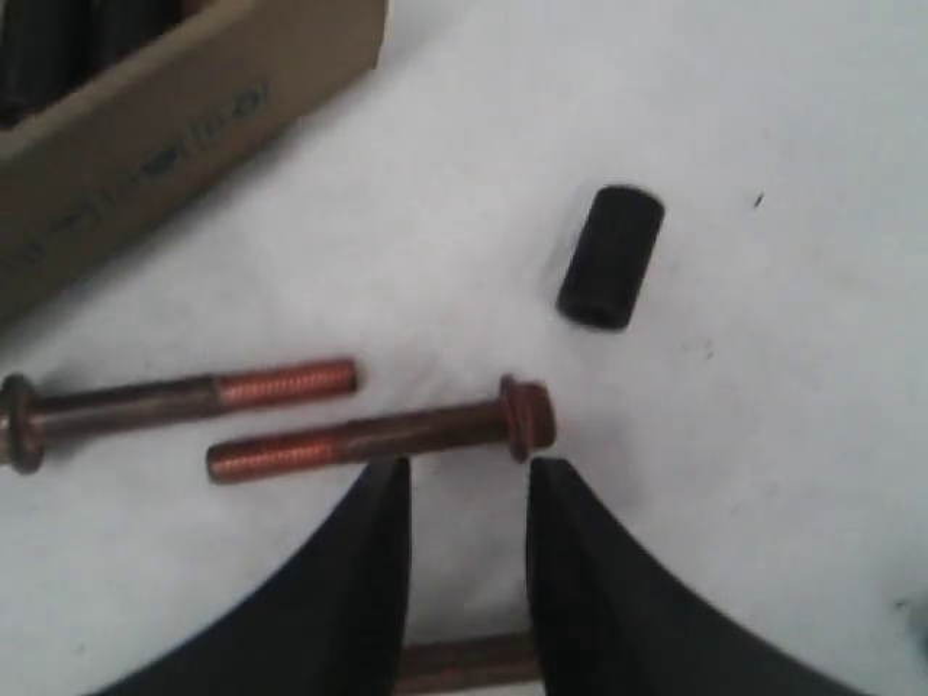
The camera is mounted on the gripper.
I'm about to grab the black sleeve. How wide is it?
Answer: 18 millimeters
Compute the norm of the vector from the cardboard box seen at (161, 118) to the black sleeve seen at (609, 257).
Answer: 99 millimeters
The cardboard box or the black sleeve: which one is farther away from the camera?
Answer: the black sleeve
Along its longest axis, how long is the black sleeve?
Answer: 35 millimeters
